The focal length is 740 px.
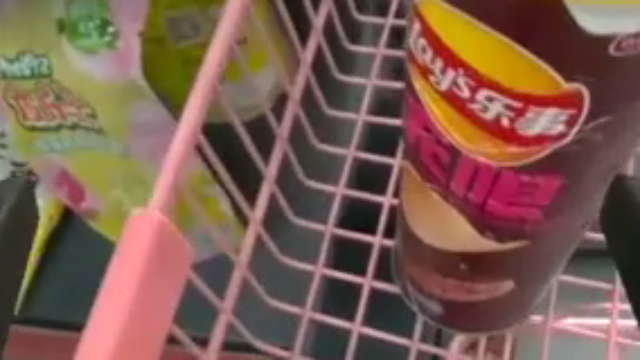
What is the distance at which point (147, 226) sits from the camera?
0.230m

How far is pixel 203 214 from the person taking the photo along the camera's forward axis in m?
0.435

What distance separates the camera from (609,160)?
191 millimetres

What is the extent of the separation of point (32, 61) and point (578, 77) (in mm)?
305

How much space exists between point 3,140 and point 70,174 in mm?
147

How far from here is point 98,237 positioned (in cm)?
51.1

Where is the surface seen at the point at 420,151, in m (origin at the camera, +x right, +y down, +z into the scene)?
(0.028, -0.008, 0.219)

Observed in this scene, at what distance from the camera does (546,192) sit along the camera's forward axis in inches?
7.82

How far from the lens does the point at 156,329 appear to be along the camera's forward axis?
22.8 centimetres

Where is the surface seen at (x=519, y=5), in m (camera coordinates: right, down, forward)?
(0.036, -0.032, 0.142)

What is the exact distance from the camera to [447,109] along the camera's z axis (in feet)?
0.620

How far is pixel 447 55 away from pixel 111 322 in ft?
0.402

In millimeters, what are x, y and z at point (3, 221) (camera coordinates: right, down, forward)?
(-46, 6, 104)

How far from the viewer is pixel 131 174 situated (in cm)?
41.3

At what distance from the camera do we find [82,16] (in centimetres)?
34.9

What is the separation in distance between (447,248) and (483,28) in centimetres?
10.8

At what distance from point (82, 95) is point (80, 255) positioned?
0.172m
